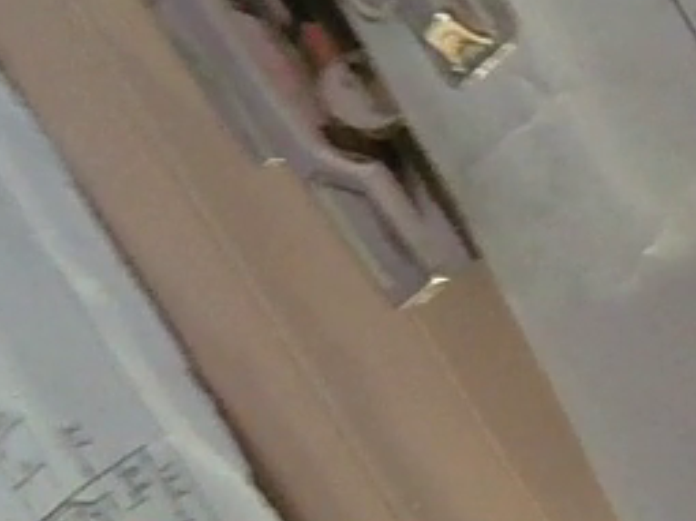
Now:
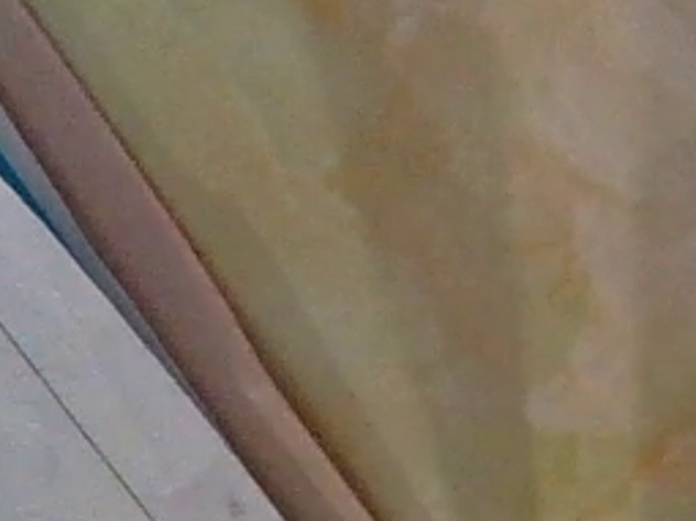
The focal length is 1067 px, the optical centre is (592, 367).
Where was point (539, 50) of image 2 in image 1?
out of view
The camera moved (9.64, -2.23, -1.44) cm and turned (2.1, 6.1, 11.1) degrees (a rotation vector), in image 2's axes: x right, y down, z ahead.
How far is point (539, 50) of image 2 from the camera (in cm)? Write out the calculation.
In image 1: out of view, so can't triangulate
Depth by eye ≈ 6.7 cm
